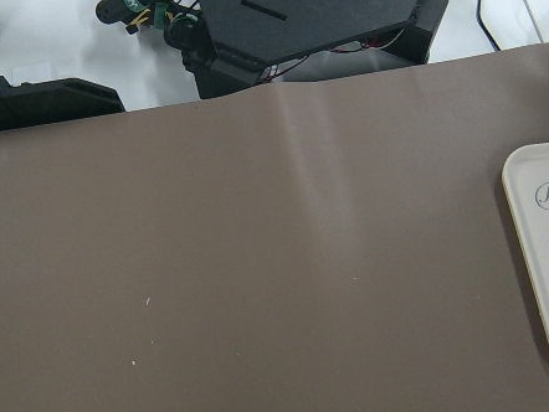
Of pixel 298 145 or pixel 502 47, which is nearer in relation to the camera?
pixel 298 145

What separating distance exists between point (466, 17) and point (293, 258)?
43.7 cm

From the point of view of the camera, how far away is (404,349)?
0.513 metres

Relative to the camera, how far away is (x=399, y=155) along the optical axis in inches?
22.72

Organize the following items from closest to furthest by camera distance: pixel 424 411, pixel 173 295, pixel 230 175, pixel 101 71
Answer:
pixel 424 411 → pixel 173 295 → pixel 230 175 → pixel 101 71

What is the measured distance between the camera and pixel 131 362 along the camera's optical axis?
50.8 cm

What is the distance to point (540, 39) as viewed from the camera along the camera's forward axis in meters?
0.752

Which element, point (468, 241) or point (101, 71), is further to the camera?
point (101, 71)

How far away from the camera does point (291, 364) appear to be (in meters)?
0.508

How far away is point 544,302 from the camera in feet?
1.717

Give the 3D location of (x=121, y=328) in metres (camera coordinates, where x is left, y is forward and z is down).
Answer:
(0.139, 0.518, 0.111)

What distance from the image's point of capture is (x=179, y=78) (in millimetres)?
728

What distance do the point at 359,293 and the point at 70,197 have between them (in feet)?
0.965

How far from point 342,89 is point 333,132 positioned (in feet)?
0.164

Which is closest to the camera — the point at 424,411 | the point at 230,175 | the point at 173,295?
the point at 424,411

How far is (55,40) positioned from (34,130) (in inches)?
8.59

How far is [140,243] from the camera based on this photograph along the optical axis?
54.5 cm

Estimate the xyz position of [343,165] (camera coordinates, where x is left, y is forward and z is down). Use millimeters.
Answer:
(-68, 573, -40)

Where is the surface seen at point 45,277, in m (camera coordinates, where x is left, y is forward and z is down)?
(0.216, 0.534, 0.067)

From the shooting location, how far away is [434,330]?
51.8 centimetres

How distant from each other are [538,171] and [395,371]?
9.37 inches

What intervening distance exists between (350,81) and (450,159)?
129 mm
